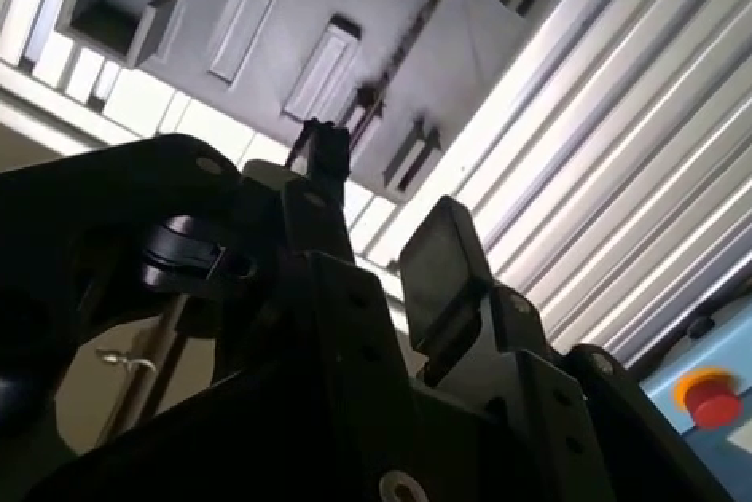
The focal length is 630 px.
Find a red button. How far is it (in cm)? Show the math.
Position in the image: (709, 400)
Endpoints: (701, 380), (723, 425)
Apparent span = √((723 − 701)² + (425 − 380)²) = 50 px
Physical span ≈ 2.9 cm
Depth = focal length × physical span / apparent span = 630 × 2.9 / 50 = 36.5 cm
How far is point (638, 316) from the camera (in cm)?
40.8
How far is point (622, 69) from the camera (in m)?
0.33
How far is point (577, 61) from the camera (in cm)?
32.8
